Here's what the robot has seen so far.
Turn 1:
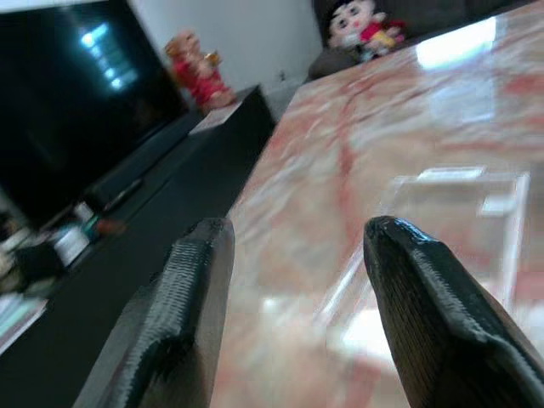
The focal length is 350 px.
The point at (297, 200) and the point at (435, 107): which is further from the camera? The point at (435, 107).
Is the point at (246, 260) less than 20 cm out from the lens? No.
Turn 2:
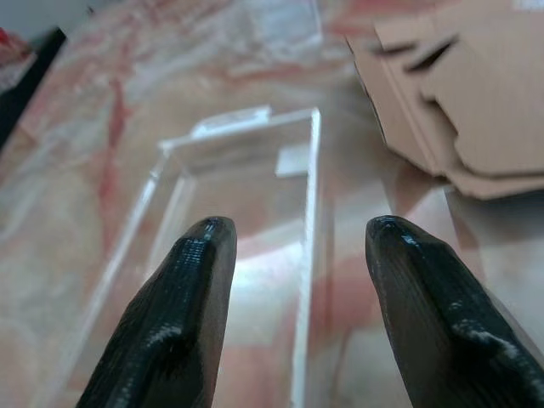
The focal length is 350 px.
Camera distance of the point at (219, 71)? Roughly 29.1 cm.
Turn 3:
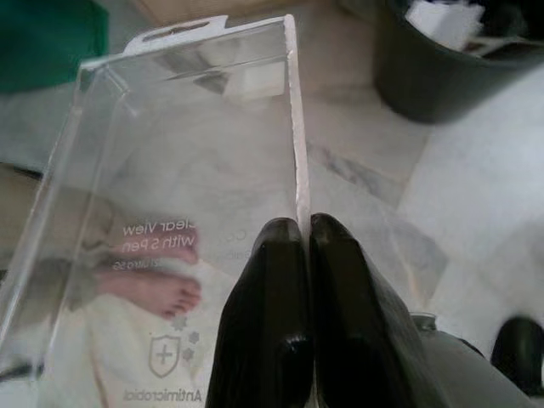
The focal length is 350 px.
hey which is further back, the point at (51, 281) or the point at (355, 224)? The point at (355, 224).
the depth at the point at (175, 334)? Roughly 12.5 cm.
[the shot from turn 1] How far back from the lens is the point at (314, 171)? Roughly 45.1 cm.
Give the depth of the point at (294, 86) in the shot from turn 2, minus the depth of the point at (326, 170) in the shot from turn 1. -20.7 cm.
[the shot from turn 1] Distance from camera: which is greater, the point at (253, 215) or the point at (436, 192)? The point at (253, 215).
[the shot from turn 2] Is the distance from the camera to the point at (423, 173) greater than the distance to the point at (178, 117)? No.
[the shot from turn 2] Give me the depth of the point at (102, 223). Roughly 21.2 cm.
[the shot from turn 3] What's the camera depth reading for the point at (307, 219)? Roughly 9.4 cm.
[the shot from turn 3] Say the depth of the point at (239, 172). Roughly 14.0 cm.
